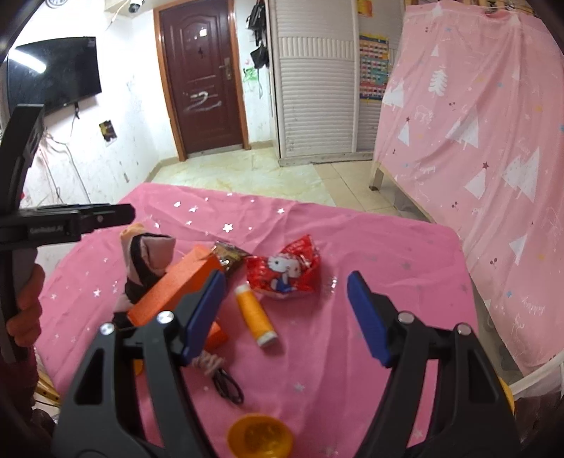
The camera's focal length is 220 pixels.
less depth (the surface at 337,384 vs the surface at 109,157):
The surface at 337,384
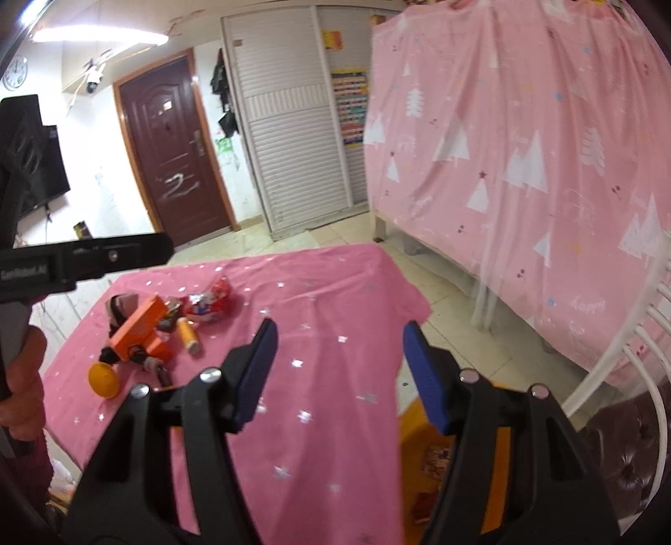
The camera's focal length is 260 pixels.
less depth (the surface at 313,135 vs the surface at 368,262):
The surface at 368,262
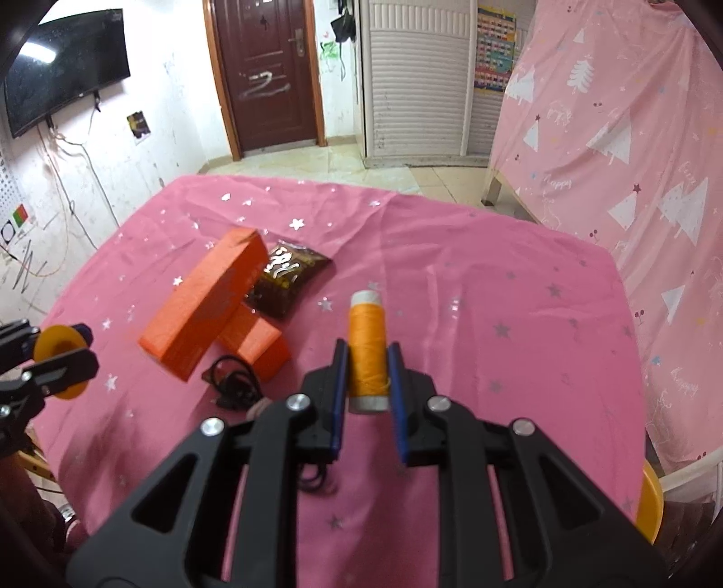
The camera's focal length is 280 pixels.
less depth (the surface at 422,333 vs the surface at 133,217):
The surface at 422,333
